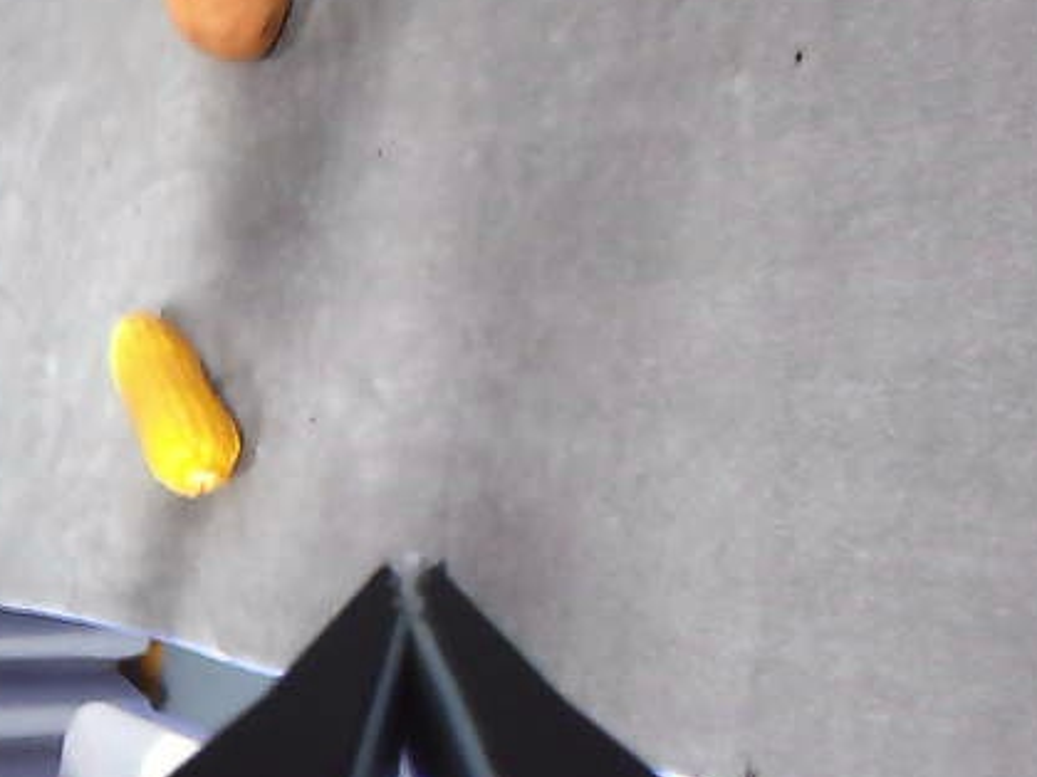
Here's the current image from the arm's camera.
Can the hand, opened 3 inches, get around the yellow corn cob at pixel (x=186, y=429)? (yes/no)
Yes
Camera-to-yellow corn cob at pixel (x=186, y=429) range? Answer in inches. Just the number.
22
